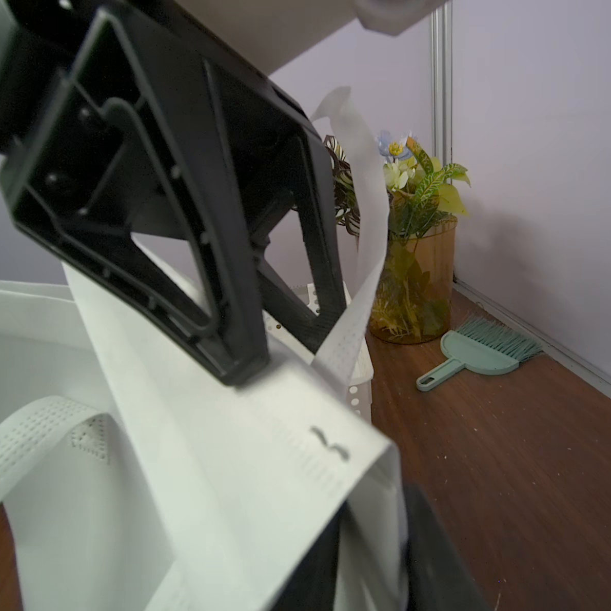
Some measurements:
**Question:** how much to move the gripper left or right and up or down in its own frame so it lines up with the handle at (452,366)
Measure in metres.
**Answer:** 0.142m right; 0.204m down

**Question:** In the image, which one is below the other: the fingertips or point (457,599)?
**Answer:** point (457,599)

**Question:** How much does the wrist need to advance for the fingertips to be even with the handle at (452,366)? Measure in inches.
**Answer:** 13.9in

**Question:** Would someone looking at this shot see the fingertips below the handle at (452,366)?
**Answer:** yes

